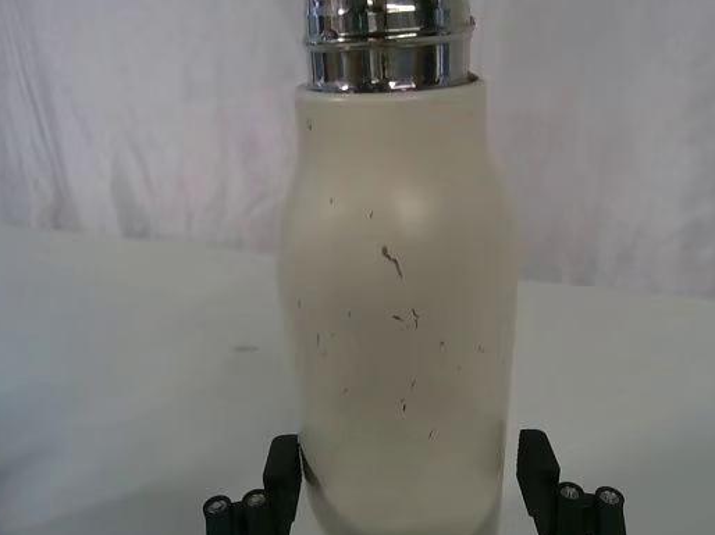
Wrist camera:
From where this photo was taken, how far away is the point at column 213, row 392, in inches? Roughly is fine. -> 14 inches
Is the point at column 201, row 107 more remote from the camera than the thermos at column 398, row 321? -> Yep
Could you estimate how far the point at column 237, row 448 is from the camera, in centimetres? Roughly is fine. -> 32 centimetres
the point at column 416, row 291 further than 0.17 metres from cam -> Nope
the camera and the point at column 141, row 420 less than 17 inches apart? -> Yep
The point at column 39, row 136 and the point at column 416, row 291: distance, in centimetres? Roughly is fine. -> 74 centimetres
